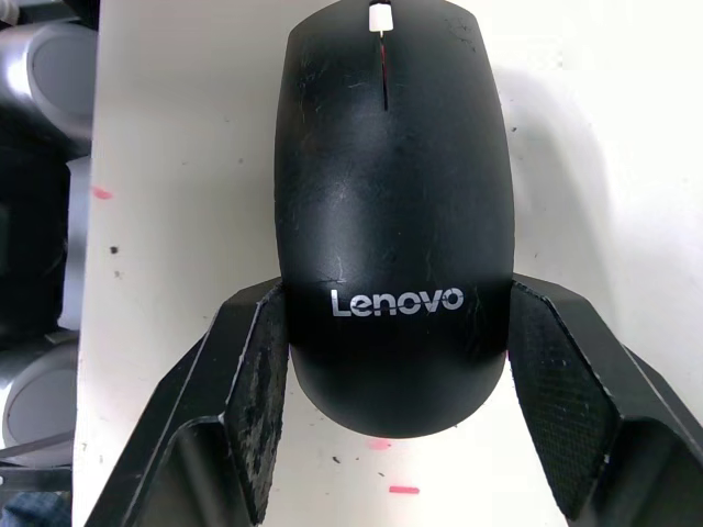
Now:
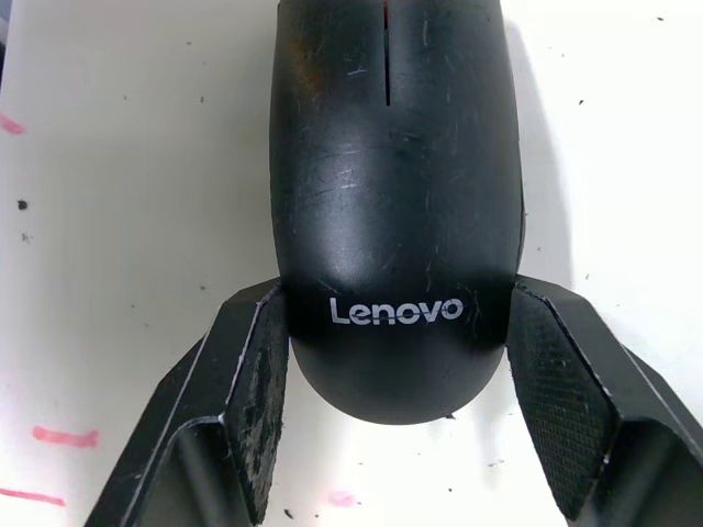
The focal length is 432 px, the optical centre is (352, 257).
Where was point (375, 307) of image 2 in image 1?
moved
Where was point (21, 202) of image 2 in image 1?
[113, 248]
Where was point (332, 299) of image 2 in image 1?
moved
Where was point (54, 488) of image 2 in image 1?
hidden
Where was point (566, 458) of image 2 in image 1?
on the gripper
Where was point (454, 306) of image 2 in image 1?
moved
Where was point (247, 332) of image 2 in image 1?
on the gripper
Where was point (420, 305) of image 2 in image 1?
moved
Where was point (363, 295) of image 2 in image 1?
moved
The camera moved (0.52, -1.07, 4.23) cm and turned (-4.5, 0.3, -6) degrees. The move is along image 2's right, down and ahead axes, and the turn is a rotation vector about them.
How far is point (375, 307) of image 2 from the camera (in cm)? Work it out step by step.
Same point in image 1: it moved, so can't triangulate
Estimated depth ≈ 8.1 cm
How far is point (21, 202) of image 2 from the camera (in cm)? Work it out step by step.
Same point in image 1: (113, 248)
Lens distortion: small
With the camera's turn undone = (113, 248) rotated by (4.5, -0.3, 6) degrees = (112, 189)
Shift in x = 112 - 21 = 91 px
Pixels from centre = 112 - 352 = -240 px
Depth = (focal length × move right - pixels from centre × move ahead) / shift = (432 × 0.52 - (-240) × 4.23) / 91 = (224.64 - (-1015.2)) / 91 = 1239.84 / 91 = 13.6 cm
